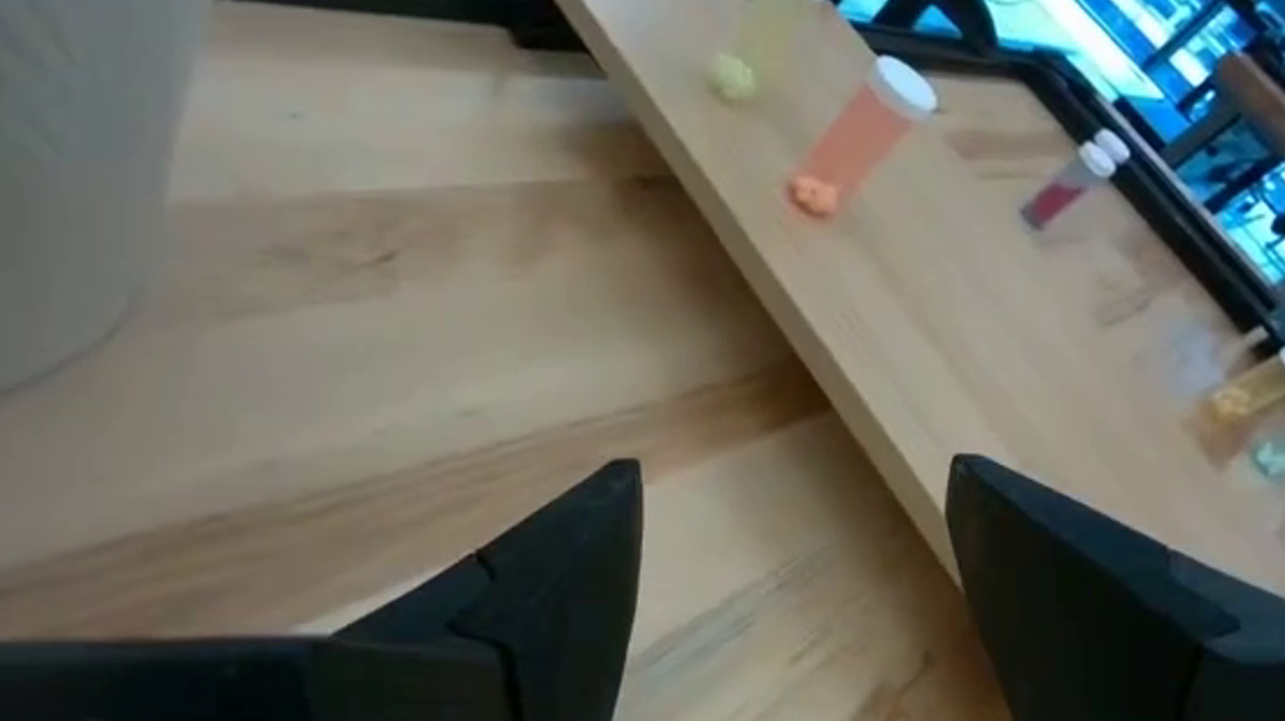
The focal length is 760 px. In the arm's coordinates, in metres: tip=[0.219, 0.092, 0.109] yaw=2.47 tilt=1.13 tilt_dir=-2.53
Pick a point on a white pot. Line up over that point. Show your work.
White pot: pixel (91, 1)
Going straight down, the gripper lands at: (511, 704)
Error right in the picture: about -0.118 m
Error up in the picture: about 0.067 m
Picture right, in the arm's axes = (cos(yaw), sin(yaw)) = (cos(2.47), sin(2.47)) = (-0.783, 0.622)
Picture up, in the arm's axes = (-sin(yaw), cos(yaw)) = (-0.622, -0.783)
Move = error right * picture right + error up * picture up = -0.118 * (-0.783, 0.622) + 0.067 * (-0.622, -0.783) = (0.051, -0.126) m
Goal = tip + move = (0.219, 0.092) + (0.051, -0.126) = (0.270, -0.034) m
Length of the move = sqrt(0.051^2 + (-0.126)^2) = 0.136 m
Lined up already (within 0.02 m)? 0.136 >= 0.02, so no
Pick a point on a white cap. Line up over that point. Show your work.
White cap: pixel (897, 84)
Going straight down, the gripper lands at: (511, 704)
Error right in the picture: about 0.064 m
Error up in the picture: about 0.186 m
Picture right, in the arm's axes = (cos(yaw), sin(yaw)) = (cos(2.47), sin(2.47)) = (-0.783, 0.622)
Picture up, in the arm's axes = (-sin(yaw), cos(yaw)) = (-0.622, -0.783)
Move = error right * picture right + error up * picture up = 0.064 * (-0.783, 0.622) + 0.186 * (-0.622, -0.783) = (-0.166, -0.106) m
Goal = tip + move = (0.219, 0.092) + (-0.166, -0.106) = (0.053, -0.014) m
Length of the move = sqrt((-0.166)^2 + (-0.106)^2) = 0.197 m
Lined up already (within 0.02 m)? 0.197 >= 0.02, so no
